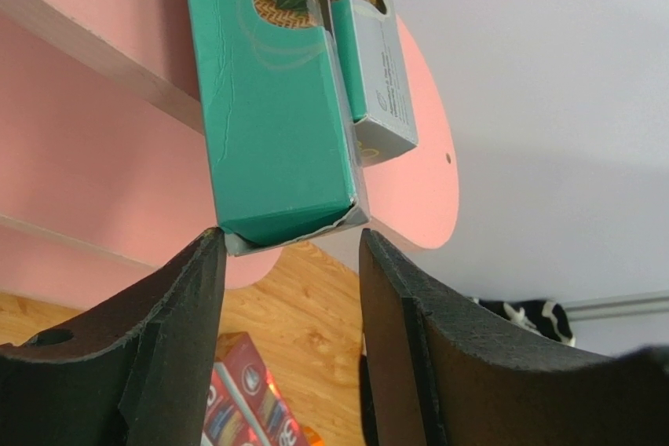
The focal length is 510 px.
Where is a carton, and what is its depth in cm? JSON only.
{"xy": [278, 121], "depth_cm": 14.0}
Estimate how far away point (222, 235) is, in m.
0.135
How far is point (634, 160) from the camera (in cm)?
59.5
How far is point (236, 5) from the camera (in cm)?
15.2
